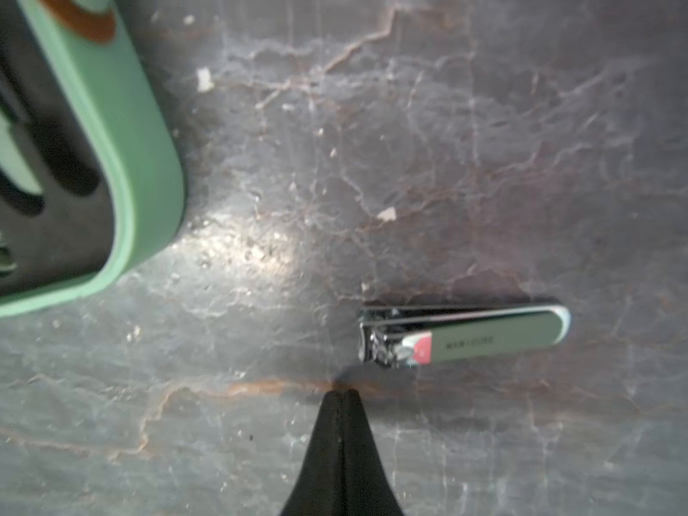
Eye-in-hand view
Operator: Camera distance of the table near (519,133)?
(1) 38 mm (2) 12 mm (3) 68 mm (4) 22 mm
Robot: 3
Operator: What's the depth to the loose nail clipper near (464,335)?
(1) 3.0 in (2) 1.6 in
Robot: 1
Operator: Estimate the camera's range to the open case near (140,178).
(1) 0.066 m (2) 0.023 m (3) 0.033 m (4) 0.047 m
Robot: 1
